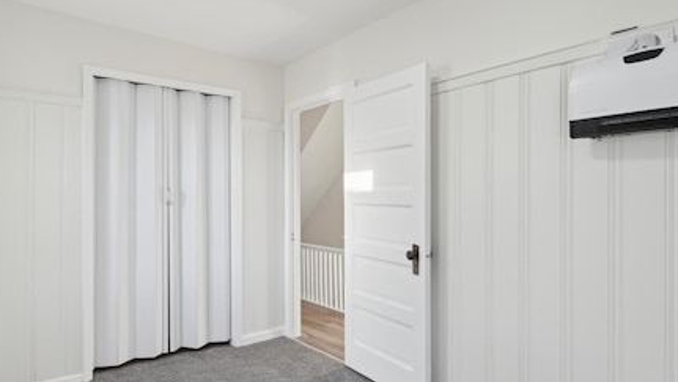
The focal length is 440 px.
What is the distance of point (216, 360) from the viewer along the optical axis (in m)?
3.31

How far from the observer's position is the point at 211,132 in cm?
365

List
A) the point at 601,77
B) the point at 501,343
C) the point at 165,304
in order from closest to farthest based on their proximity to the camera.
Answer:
1. the point at 601,77
2. the point at 501,343
3. the point at 165,304

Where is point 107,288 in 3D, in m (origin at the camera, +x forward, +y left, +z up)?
(3.07, 1.70, -0.72)

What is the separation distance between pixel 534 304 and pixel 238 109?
2.66 m

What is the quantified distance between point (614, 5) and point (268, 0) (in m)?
1.85

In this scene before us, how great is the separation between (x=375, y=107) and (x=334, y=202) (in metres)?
3.26

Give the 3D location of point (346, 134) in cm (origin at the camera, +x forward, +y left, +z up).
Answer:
(328, -5, 42)

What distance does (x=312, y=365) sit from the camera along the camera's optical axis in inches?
129

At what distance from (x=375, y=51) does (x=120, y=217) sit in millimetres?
2216

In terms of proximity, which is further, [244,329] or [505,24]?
[244,329]

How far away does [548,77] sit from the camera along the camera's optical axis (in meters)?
2.24

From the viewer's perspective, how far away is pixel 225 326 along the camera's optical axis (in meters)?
3.68

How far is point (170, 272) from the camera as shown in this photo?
342 cm

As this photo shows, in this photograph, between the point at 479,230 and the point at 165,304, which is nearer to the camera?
the point at 479,230

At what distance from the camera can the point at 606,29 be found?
6.75ft

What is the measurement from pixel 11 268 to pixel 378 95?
260 centimetres

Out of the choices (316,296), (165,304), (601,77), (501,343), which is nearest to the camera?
(601,77)

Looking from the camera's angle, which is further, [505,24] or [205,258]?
[205,258]

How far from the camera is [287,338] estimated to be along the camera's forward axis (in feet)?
12.8

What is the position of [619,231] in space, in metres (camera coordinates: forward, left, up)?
(2.01, -1.20, -0.18)

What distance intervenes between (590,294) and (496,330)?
0.53 metres

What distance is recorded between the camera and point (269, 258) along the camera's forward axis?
3907 millimetres
